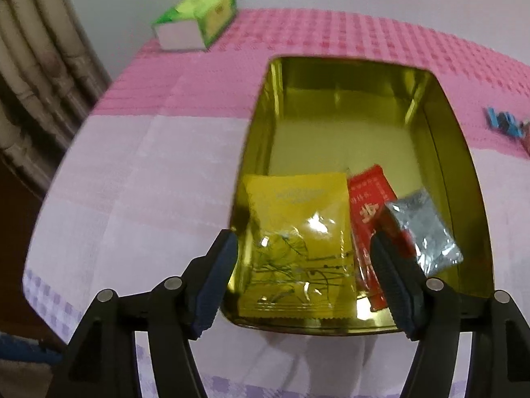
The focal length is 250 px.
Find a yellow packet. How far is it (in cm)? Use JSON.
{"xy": [300, 253], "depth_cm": 14.2}
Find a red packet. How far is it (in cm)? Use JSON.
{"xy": [370, 189], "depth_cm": 19.6}
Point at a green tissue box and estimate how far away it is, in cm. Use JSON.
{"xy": [192, 24], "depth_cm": 29.6}
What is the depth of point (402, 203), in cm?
15.9
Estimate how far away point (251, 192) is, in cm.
16.5
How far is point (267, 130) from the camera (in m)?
0.229
